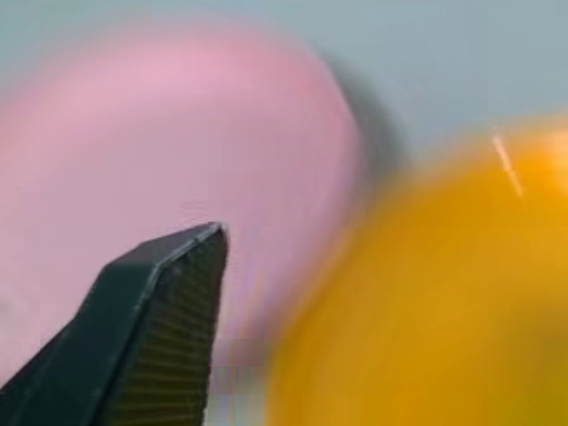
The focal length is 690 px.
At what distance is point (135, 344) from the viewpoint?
0.232ft

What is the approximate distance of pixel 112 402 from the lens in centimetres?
6.5

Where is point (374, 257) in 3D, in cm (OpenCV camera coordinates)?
(2.9, 1.4, 21.8)

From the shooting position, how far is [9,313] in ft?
0.919

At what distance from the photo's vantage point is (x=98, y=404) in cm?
6.4

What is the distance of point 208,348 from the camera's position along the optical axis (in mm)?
96

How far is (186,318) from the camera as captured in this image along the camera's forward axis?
3.37 inches

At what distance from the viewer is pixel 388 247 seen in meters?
0.220

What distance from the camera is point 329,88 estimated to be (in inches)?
11.33

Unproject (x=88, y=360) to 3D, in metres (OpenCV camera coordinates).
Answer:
(-0.018, 0.014, 0.068)

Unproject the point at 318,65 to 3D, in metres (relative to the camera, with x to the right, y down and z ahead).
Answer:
(0.015, -0.063, 0.293)

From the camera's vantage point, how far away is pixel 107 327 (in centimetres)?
7.1

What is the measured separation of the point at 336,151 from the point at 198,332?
0.626ft
